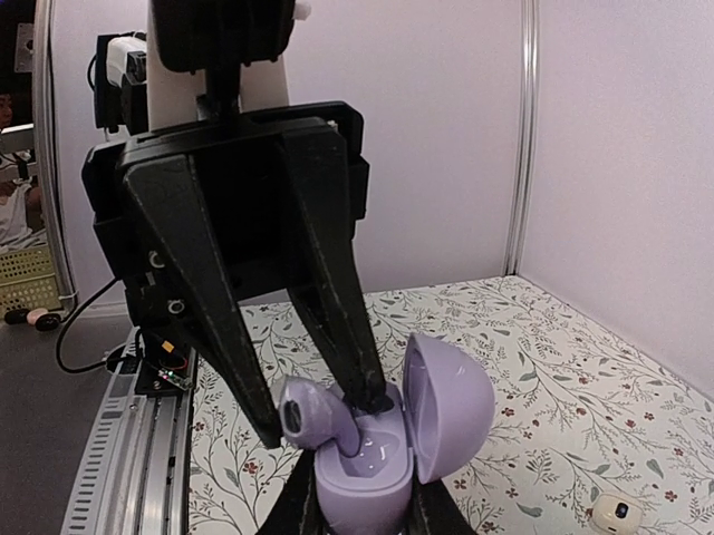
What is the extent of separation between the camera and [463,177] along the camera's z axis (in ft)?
2.661

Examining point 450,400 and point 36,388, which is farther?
point 36,388

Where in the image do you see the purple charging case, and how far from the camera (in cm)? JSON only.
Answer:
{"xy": [451, 407], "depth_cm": 6.7}

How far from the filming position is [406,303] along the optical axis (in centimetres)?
71.7

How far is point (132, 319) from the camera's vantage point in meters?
0.461

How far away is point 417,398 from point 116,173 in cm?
10.3

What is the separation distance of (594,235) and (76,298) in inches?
41.49

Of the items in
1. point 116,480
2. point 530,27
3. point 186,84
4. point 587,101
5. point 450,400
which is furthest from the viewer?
point 530,27

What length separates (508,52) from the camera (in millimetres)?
737

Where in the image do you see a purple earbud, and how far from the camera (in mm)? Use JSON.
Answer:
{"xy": [312, 414], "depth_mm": 71}

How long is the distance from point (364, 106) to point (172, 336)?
1.744 ft

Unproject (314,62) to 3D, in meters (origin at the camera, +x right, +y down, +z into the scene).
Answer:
(-0.082, -0.375, 0.635)

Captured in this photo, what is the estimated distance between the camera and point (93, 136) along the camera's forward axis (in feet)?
1.814

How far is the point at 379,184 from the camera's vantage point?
75.9 centimetres

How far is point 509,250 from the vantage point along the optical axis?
0.914m

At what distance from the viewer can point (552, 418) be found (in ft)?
1.345

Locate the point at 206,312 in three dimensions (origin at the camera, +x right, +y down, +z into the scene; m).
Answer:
(-0.033, 0.010, 0.078)

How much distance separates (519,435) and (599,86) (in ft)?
2.124

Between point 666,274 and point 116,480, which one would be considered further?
point 666,274
